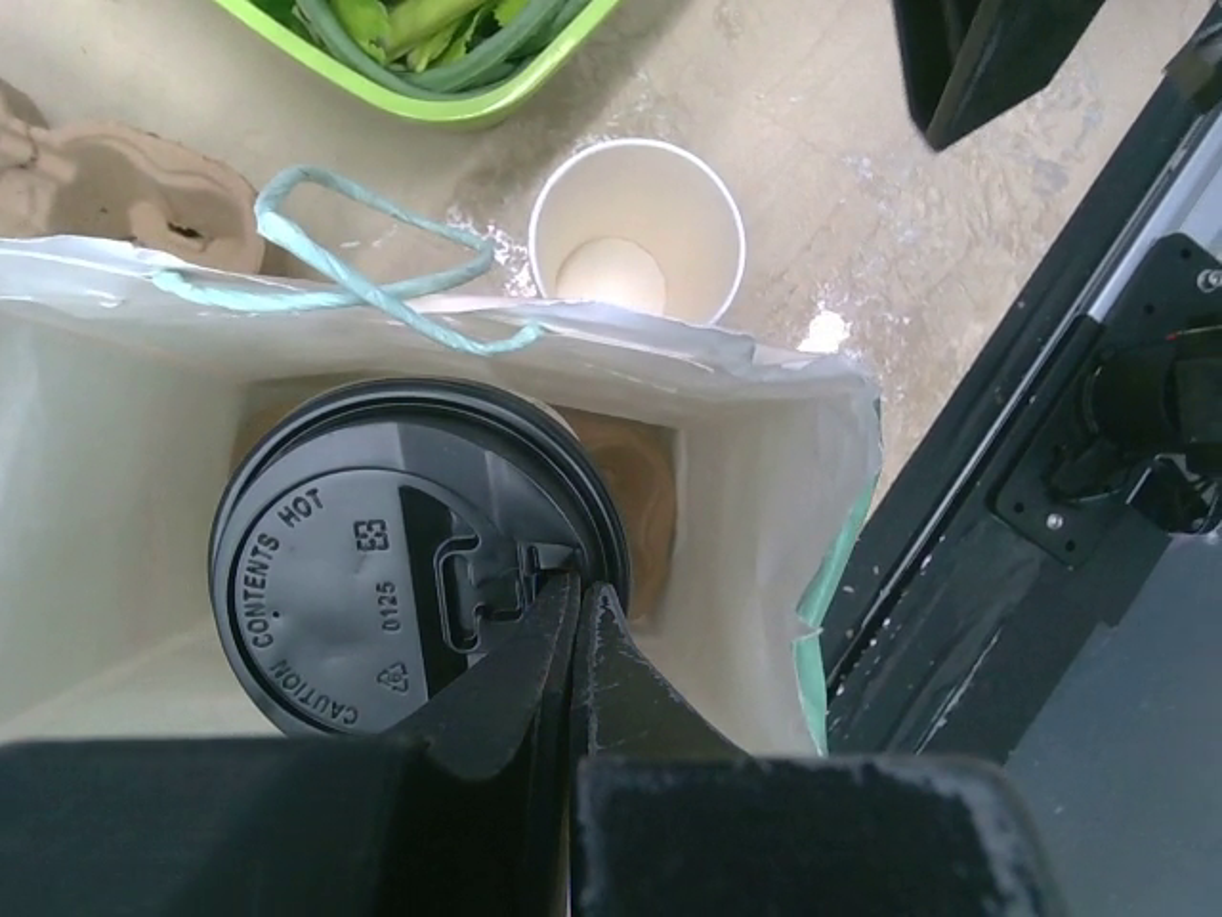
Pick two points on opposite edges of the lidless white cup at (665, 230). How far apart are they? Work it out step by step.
Actual size ≈ 8.8 cm
Opposite edges: (535, 206), (745, 245)
Size in pixels = √((745 − 535)² + (245 − 206)²) = 214 px
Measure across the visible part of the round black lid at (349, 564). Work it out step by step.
Actual size ≈ 7.9 cm
Opposite edges: (221, 633), (578, 442)
Size in pixels = √((578 − 221)² + (633 − 442)²) = 405 px
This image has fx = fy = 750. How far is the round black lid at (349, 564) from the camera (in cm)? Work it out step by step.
Distance from the camera = focal length × actual size ÷ size in pixels = 750 × 7.9 ÷ 405 = 14.6 cm
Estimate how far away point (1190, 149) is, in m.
0.448
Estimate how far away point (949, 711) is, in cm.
43.8
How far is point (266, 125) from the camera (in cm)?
38.7
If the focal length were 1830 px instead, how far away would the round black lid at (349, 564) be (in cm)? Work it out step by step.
Distance from the camera = focal length × actual size ÷ size in pixels = 1830 × 7.9 ÷ 405 = 35.7 cm
